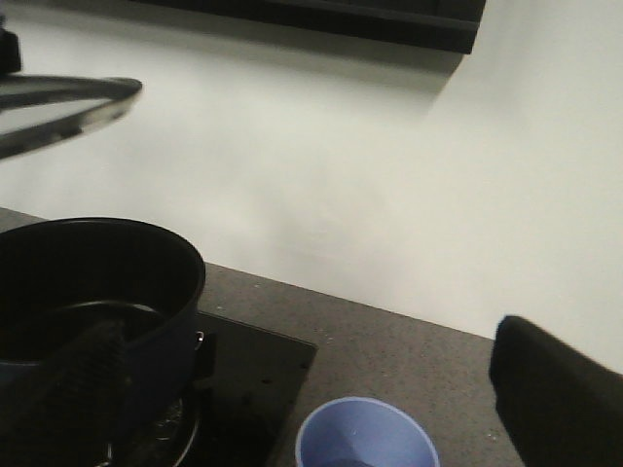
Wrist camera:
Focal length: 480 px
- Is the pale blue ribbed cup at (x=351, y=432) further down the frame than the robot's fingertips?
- Yes.
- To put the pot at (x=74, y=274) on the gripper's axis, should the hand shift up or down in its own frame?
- To aim directly at the pot at (x=74, y=274), the end effector must shift, in its own frame, down.
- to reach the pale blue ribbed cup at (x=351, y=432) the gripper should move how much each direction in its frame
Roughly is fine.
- Approximately 0.03 m right, 0.17 m down and 0.15 m forward.
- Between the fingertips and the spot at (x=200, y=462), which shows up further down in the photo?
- In the photo, the spot at (x=200, y=462) appears further down.
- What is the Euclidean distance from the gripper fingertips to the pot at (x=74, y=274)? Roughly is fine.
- I estimate 0.34 m.
